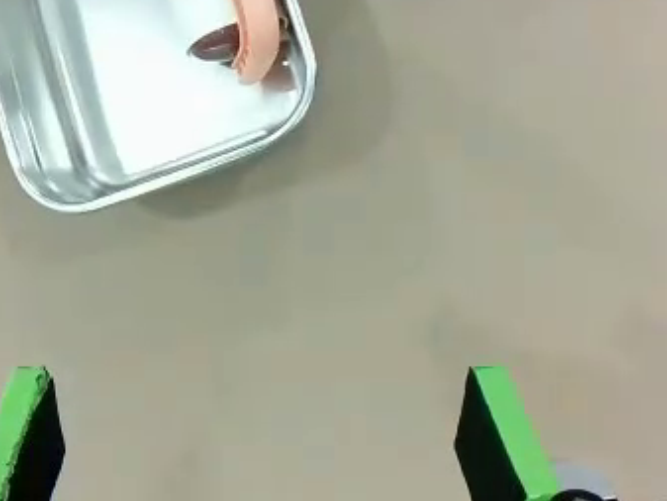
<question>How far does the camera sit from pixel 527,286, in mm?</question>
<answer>304</answer>
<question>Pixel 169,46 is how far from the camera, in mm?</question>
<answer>309</answer>
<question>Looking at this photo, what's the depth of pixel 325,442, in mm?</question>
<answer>316</answer>
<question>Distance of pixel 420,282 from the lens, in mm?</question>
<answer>308</answer>
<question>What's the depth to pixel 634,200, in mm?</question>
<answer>297</answer>
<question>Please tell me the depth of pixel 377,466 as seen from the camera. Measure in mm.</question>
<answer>315</answer>
